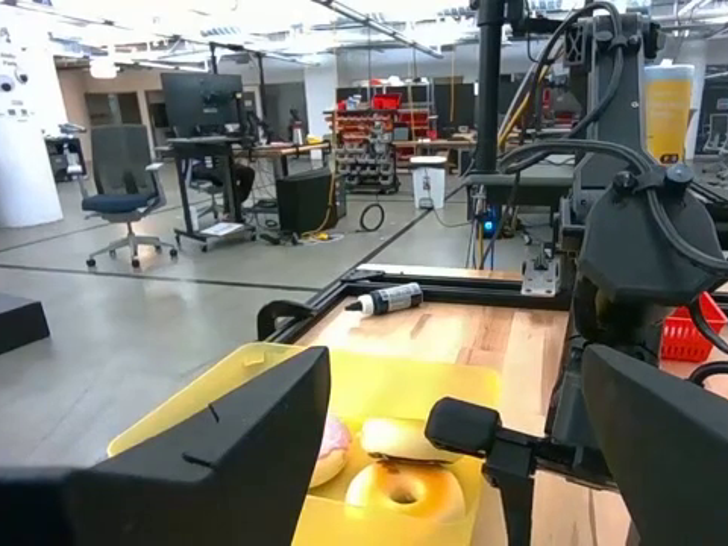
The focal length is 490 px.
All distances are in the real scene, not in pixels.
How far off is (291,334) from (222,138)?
4.169 meters

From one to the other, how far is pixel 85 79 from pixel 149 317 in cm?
411.4

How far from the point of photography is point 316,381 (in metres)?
0.094

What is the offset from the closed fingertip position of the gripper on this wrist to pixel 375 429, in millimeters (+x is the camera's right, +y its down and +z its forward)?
(-13, 95, 252)

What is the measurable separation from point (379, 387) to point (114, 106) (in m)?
6.457

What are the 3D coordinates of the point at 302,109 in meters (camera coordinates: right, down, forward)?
(-0.679, -1.850, 5.684)

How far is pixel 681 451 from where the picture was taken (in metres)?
0.069

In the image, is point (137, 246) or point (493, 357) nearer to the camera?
point (493, 357)

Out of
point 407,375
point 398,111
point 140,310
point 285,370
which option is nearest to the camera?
point 285,370

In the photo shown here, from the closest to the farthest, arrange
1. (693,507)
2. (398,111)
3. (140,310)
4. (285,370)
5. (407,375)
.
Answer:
(693,507) < (285,370) < (407,375) < (140,310) < (398,111)

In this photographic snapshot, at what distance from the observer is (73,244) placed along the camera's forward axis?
497.3cm

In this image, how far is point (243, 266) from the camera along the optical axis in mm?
4059

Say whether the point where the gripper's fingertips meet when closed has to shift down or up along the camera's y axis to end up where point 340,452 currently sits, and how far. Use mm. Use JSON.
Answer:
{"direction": "down", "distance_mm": 128}

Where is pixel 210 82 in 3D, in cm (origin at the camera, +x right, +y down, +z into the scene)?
(-132.7, -166.1, 444.3)

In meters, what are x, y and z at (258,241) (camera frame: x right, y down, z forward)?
(-0.985, -0.295, 4.804)

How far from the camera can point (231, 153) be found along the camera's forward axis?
4741 mm

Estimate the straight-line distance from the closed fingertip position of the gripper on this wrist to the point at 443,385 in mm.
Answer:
348

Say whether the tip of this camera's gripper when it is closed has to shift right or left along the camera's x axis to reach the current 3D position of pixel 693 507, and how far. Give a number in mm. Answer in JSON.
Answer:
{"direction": "right", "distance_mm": 26}

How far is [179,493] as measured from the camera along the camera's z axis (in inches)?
2.06

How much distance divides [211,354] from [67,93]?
4878 mm

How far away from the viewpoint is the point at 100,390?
7.610 feet

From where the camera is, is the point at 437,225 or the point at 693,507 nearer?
the point at 693,507

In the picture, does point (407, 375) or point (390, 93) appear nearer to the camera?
point (407, 375)

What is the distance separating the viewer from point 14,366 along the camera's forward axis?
2630 millimetres

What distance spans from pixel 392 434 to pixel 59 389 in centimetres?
248.6

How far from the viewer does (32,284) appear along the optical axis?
3.904m

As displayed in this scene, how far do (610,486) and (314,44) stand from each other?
19.121 feet
